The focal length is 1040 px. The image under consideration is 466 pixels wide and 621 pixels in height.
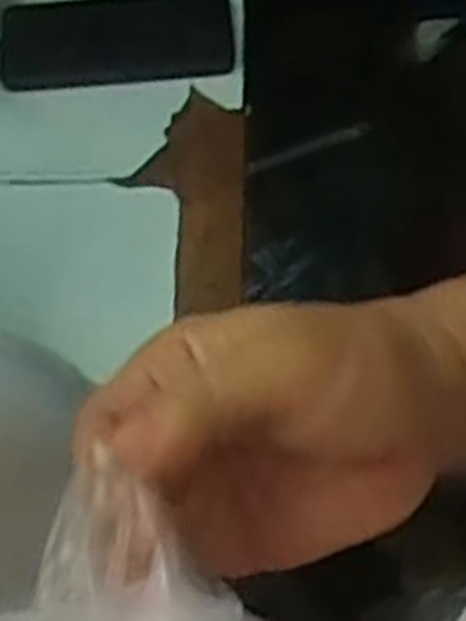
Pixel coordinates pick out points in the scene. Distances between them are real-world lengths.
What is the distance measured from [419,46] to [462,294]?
1240 millimetres

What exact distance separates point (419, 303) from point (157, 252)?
0.38m

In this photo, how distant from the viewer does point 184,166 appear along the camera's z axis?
697 millimetres

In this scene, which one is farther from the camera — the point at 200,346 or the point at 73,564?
the point at 200,346

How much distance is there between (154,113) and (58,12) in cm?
12.0

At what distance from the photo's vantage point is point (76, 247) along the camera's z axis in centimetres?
69.4

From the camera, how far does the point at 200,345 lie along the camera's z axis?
1.000 feet

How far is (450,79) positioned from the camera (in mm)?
1538

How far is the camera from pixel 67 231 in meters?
0.69

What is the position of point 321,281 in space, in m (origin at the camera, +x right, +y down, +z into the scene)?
(0.096, -0.032, 1.132)

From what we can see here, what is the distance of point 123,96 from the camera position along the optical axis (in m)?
0.74

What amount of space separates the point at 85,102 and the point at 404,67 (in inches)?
35.19

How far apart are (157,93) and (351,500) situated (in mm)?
470

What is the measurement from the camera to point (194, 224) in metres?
0.65

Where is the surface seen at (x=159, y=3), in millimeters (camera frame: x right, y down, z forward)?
(-56, -230, 765)

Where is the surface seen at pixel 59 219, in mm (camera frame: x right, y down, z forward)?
(-115, -61, 688)

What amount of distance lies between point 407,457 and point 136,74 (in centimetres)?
49.3

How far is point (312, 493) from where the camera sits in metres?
0.32

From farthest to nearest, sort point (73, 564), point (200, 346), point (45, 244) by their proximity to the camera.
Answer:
point (45, 244)
point (200, 346)
point (73, 564)

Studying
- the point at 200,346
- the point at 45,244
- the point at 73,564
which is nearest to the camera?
the point at 73,564

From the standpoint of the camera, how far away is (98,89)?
0.74m
